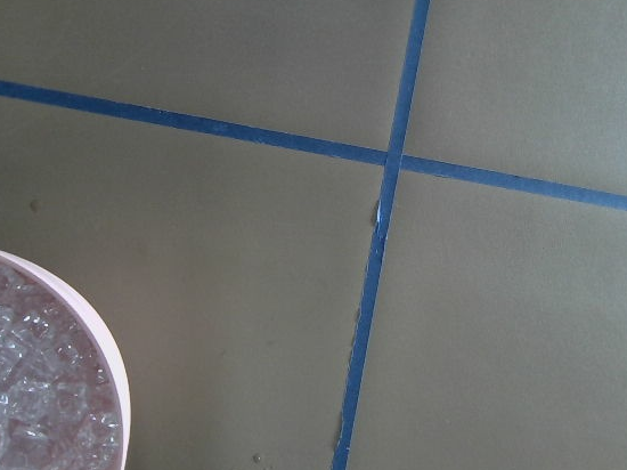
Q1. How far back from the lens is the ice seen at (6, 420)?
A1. About 309 mm.

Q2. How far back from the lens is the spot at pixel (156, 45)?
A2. About 354 mm.

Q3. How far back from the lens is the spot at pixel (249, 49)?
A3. About 358 mm.

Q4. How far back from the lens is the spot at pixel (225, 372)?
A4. About 363 mm.

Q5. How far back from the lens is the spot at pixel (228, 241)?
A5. About 361 mm.

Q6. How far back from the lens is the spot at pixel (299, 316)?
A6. About 366 mm.

